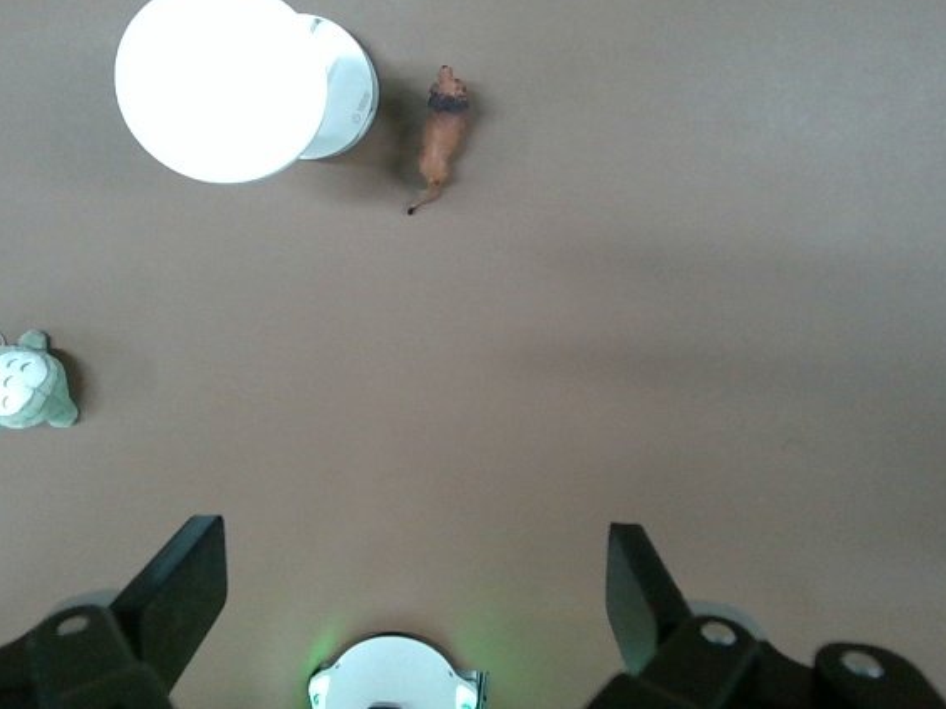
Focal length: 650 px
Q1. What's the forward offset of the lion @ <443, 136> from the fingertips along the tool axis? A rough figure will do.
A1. 38 cm

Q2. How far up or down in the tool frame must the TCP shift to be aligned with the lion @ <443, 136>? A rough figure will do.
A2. 17 cm up

